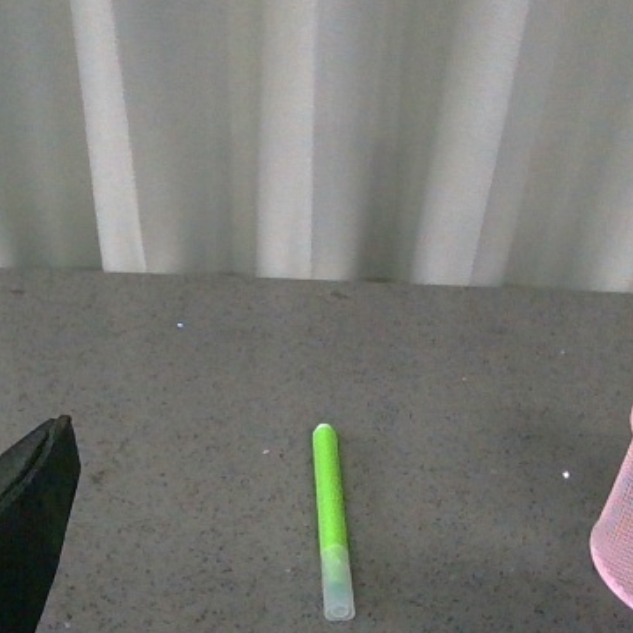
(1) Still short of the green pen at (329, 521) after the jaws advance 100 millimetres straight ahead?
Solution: Yes
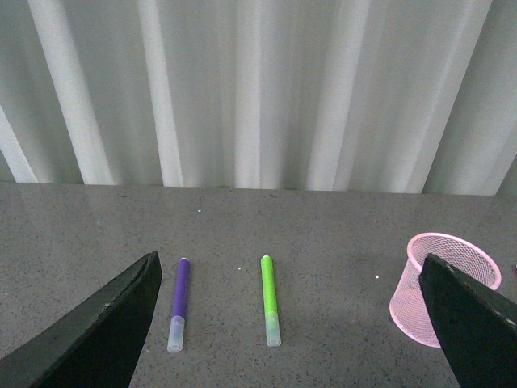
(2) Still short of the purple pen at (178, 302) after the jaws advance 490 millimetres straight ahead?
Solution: No
